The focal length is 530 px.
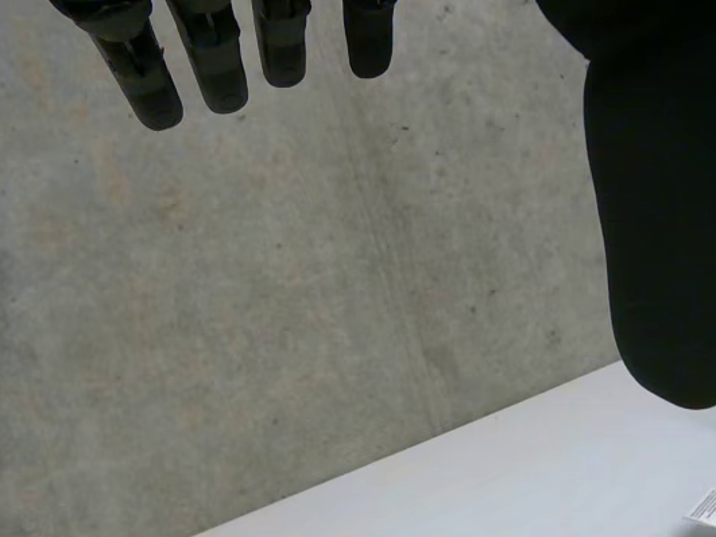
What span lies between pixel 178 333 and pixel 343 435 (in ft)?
0.823

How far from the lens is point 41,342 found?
63.7 centimetres

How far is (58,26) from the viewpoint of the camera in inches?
25.31

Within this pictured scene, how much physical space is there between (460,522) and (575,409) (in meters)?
0.244

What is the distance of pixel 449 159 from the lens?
73.9 centimetres

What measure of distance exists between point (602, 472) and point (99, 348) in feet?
1.904

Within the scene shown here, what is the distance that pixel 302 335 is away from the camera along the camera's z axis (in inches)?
27.53

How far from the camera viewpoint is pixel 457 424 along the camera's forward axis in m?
0.741

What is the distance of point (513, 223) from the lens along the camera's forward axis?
29.90 inches

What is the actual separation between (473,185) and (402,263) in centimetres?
15.4

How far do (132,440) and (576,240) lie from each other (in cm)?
66.5

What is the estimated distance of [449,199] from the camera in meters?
0.740

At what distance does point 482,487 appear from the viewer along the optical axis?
56.7 centimetres

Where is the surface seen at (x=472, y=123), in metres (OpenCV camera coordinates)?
(0.163, -0.206, 0.745)

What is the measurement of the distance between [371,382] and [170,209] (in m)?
0.341

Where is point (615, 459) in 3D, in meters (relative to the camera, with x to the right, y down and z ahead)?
(0.264, 0.196, 0.524)

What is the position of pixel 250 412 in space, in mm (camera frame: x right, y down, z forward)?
(-138, 184, 686)

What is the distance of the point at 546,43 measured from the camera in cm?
76.4
